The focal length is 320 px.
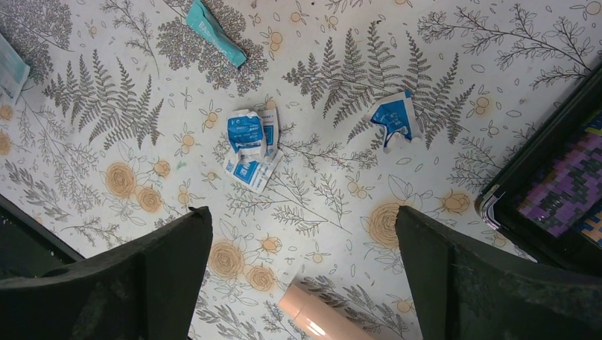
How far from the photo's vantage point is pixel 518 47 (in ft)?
0.795

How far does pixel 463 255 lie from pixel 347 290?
0.236 m

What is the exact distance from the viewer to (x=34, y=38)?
361mm

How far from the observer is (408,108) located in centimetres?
26.7

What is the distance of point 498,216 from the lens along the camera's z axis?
226 millimetres

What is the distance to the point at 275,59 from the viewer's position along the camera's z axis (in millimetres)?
293

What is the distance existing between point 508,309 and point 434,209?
220 millimetres

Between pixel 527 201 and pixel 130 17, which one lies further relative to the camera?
pixel 130 17

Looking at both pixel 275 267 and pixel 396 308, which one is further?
pixel 275 267

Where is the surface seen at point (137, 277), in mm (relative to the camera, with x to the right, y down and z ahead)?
(-43, 28, 84)

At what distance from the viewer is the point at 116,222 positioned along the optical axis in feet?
1.196

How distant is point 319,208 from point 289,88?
0.372 feet

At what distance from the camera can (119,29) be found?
1.086 feet

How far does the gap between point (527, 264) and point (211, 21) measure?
300mm

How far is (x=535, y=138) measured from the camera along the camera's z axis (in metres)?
0.235

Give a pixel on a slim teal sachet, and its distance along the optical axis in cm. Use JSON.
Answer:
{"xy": [215, 32], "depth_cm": 29.2}

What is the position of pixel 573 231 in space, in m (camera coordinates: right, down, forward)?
(0.186, 0.042, 0.214)

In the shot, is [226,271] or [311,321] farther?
[226,271]
